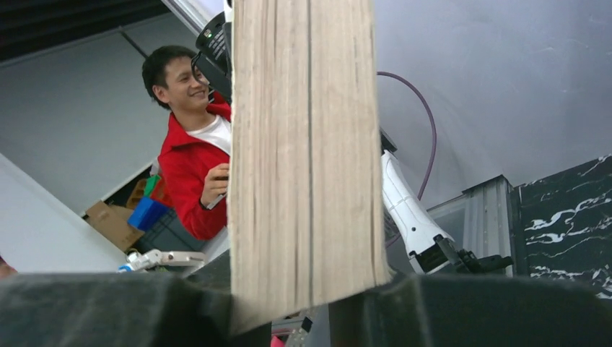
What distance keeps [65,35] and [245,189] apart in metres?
3.439

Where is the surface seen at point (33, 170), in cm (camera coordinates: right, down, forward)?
(-188.8, -4.5, 213.8)

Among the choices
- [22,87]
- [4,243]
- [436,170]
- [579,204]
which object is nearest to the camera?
[579,204]

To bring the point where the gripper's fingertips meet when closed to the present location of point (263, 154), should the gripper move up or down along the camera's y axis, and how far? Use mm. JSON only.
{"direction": "up", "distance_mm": 23}

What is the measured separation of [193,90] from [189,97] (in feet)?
0.091

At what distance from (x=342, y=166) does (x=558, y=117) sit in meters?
0.680

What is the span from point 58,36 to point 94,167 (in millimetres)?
1213

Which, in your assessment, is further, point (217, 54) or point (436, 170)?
point (436, 170)

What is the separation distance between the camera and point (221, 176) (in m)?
0.828

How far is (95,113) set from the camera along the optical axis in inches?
98.10

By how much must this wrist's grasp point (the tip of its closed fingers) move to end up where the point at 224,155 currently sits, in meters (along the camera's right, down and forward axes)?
(-0.320, -0.101, 1.095)

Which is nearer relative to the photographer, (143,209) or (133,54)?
(143,209)

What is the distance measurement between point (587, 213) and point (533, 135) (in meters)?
0.185

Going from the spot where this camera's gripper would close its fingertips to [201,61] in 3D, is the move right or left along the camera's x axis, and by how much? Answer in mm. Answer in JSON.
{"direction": "left", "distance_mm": 116}

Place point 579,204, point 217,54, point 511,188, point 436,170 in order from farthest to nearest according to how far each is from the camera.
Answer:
point 436,170
point 511,188
point 579,204
point 217,54

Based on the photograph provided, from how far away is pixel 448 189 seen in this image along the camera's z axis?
0.770 metres

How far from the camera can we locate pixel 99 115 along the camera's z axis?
2.503m

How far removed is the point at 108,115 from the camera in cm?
253.5

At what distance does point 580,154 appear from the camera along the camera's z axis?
57.7 cm

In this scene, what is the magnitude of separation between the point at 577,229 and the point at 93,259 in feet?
7.495

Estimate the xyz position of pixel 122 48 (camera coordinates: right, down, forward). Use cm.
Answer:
(-168.6, -117.5, 283.4)

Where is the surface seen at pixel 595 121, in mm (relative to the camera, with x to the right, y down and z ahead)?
(515, -98, 551)

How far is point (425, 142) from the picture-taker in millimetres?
718

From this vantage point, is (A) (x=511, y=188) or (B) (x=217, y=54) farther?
(A) (x=511, y=188)

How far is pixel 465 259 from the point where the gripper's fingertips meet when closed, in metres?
0.385

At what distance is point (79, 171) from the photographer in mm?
2262

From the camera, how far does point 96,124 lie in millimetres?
2456
